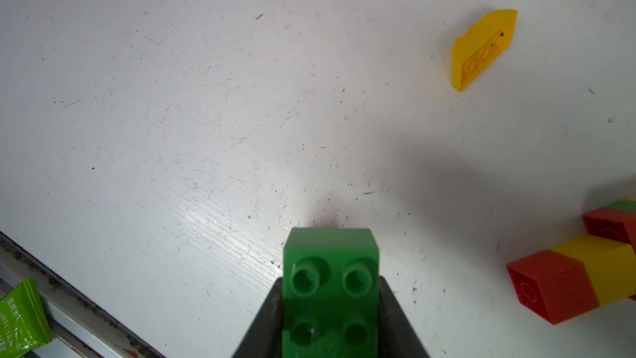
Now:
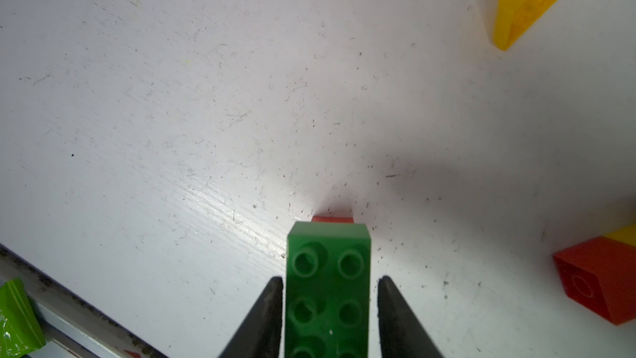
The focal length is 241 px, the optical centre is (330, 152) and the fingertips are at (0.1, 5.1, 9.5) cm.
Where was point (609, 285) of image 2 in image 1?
[549, 291]
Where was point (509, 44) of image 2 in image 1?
[464, 87]
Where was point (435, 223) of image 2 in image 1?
[405, 235]
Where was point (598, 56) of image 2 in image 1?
[537, 98]
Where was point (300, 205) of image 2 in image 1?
[289, 217]
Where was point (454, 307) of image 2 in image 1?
[422, 311]
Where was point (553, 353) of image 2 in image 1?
[509, 355]
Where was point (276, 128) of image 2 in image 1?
[271, 150]
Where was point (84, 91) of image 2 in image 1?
[108, 114]
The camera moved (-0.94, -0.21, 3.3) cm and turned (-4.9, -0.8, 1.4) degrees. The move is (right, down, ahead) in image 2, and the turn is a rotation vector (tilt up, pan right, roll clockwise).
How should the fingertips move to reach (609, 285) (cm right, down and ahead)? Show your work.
Match in image 1: (549, 291)
Lens distortion: small
Corrected for the turn = (549, 291) rotated by (4.9, 0.8, -1.4) degrees = (549, 261)
Disparity in x = 549 - 609 = -60 px
Pixels from centre = 549 - 330 = 219 px
Depth = (focal length · move right - pixels from centre · move ahead) / disparity = (241 · (-0.94) - 219 · 3.3) / (-60) = (-226.54 - 722.7) / (-60) = -949.24 / (-60) = 15.8 cm
Right of the camera ≈ 18.4 cm
Down from the camera ≈ 8.2 cm
From the fingertips = (right, down, depth) - fingertips = (18.4, 8.2, 15.8) - (0.1, 5.1, 9.5) = (18.3, 3.1, 6.3) cm
Would closing now pinch that exact spot? no
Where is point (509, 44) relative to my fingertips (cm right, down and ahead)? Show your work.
Match in image 1: (464, 87)
Lens distortion: small
Corrected for the turn = (464, 87) rotated by (4.9, 0.8, -1.4) degrees = (470, 60)
Disparity in x = 470 - 509 = -39 px
Pixels from centre = 470 - 330 = 140 px
Depth = (focal length · move right - pixels from centre · move ahead) / disparity = (241 · (-0.94) - 140 · 3.3) / (-39) = (-226.54 - 462) / (-39) = -688.54 / (-39) = 17.7 cm
Right of the camera ≈ 13.3 cm
Down from the camera ≈ -7.4 cm
From the fingertips = (right, down, depth) - fingertips = (13.3, -7.4, 17.7) - (0.1, 5.1, 9.5) = (13.2, -12.5, 8.2) cm
Would closing now pinch that exact spot? no
